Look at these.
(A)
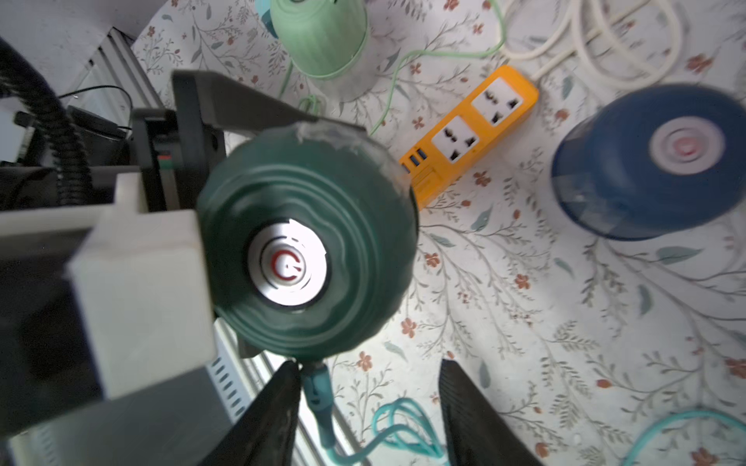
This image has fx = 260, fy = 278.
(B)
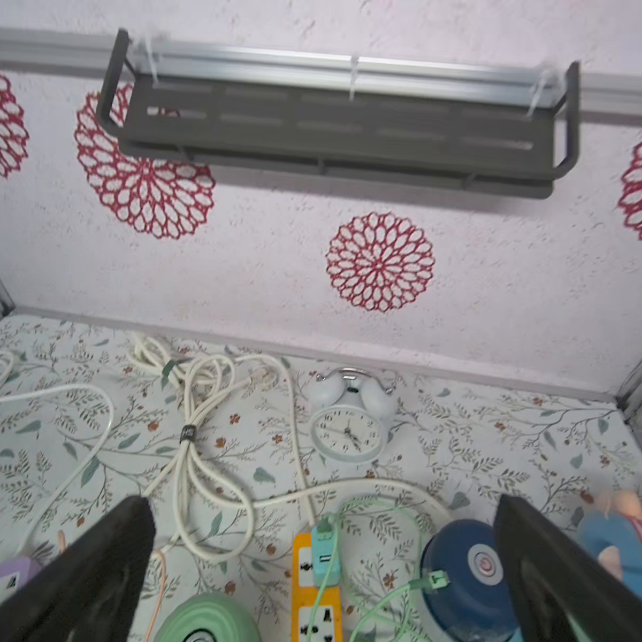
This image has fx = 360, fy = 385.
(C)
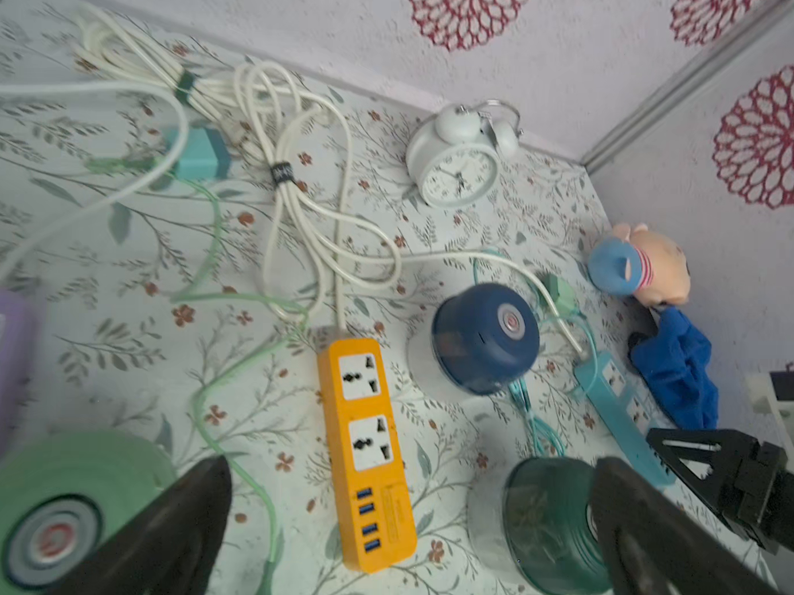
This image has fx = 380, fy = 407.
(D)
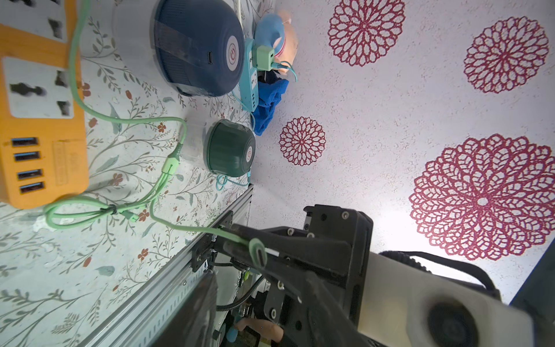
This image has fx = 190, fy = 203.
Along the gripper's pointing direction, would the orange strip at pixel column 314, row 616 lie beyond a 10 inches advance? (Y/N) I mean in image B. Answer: N
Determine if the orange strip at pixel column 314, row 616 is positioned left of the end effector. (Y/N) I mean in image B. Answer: Y
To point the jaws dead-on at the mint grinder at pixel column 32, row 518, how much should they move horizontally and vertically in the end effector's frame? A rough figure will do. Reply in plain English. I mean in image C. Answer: Adjust 6 inches to the left and 2 inches down.
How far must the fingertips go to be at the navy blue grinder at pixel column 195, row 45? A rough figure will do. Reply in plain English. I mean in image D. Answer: I estimate 7 inches.
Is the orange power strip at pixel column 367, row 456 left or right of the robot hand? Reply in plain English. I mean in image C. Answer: Left.
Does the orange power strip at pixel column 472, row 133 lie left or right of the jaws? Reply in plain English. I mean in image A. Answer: Right, judging by the image.
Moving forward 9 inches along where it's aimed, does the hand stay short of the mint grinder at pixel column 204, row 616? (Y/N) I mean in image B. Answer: N
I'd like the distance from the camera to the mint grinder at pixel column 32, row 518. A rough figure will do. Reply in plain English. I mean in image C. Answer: 6 inches.
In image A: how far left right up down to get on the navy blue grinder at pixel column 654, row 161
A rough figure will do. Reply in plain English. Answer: Move 6 inches to the right and 2 inches up.
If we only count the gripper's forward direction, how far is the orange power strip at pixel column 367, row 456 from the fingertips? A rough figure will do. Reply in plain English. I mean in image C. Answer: Something like 5 inches.
